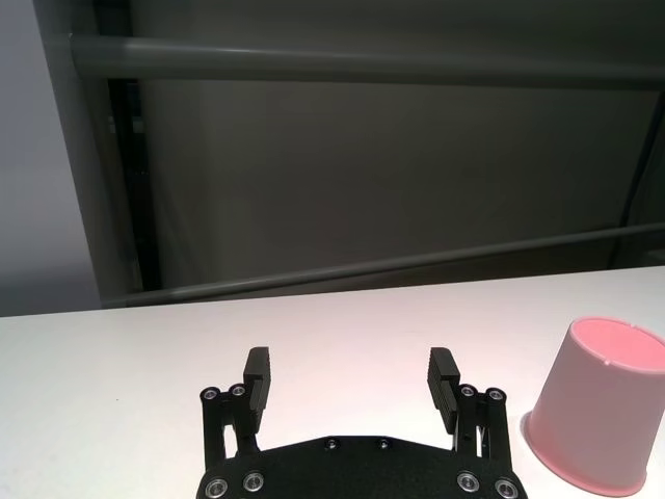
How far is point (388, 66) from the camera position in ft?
1.95

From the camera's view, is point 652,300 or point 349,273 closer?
point 652,300

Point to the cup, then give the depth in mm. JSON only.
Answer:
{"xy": [594, 401], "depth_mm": 214}

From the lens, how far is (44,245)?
401 millimetres

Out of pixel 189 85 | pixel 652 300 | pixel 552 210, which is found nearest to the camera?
pixel 652 300

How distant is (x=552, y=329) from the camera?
1.252 feet

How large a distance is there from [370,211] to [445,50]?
375mm

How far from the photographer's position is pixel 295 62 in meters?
0.55

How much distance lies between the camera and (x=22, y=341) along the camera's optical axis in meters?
0.34

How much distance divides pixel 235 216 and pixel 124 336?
0.50 m

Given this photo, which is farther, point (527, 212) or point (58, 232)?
point (527, 212)

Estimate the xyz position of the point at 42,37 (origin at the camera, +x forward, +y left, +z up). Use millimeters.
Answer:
(342, 243, 178)

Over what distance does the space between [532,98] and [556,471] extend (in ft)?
3.11

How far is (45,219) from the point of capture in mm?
392

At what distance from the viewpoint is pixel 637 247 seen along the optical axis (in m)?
1.15

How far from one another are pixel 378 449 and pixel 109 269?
0.50 meters

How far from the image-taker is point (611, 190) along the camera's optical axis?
3.881 feet

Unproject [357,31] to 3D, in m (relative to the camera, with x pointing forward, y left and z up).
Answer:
(0.777, -0.055, 0.417)
